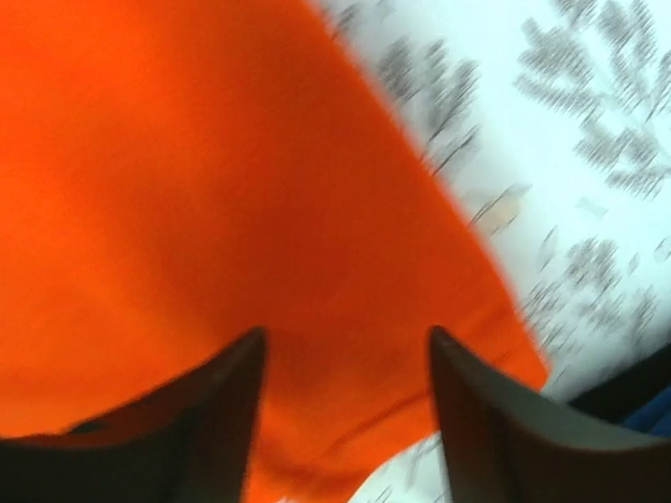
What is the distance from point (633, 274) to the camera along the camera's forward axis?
0.164 meters

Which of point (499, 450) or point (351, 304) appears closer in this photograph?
point (499, 450)

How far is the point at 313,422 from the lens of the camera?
168 millimetres

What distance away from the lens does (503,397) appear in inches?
3.46

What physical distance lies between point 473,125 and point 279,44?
0.058 metres

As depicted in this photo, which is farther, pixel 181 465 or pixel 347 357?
pixel 347 357

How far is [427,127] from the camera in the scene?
141 millimetres

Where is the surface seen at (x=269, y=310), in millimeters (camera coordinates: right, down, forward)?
(-21, 19, 155)

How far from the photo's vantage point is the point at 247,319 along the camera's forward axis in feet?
0.511

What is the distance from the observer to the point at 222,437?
100 millimetres

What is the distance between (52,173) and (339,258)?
8.3cm

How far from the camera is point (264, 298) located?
0.504 feet

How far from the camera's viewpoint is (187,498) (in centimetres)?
7.9

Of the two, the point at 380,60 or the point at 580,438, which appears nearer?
the point at 580,438

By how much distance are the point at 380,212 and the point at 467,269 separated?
0.035 meters

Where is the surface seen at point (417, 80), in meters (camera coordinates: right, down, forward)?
(0.023, -0.047, 0.136)

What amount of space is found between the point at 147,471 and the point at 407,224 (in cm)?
10.2

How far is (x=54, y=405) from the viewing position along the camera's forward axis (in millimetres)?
165

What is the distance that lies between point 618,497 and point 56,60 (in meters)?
0.147

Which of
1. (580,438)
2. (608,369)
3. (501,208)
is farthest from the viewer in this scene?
(608,369)

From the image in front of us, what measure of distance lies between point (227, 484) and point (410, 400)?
0.267 ft

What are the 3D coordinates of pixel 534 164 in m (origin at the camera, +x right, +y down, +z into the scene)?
(0.060, -0.026, 0.147)

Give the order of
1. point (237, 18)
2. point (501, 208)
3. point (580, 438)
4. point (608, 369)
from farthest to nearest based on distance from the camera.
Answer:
point (608, 369) > point (501, 208) > point (237, 18) > point (580, 438)
